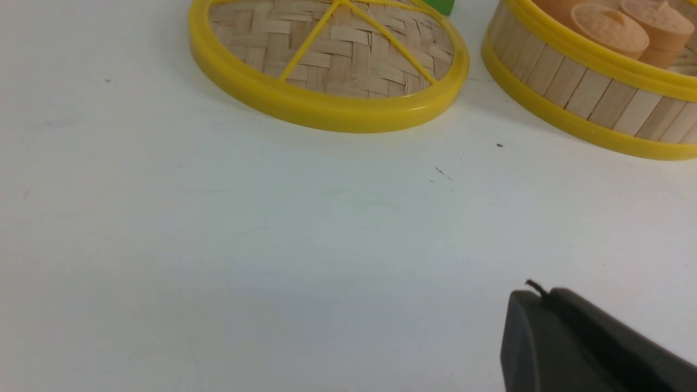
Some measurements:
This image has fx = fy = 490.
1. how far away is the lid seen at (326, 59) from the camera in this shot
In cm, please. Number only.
32.9
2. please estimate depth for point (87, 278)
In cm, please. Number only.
21.3
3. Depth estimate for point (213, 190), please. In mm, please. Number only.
261
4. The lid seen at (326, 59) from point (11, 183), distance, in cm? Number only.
19.3
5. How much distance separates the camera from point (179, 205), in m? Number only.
0.250
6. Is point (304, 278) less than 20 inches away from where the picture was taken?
Yes
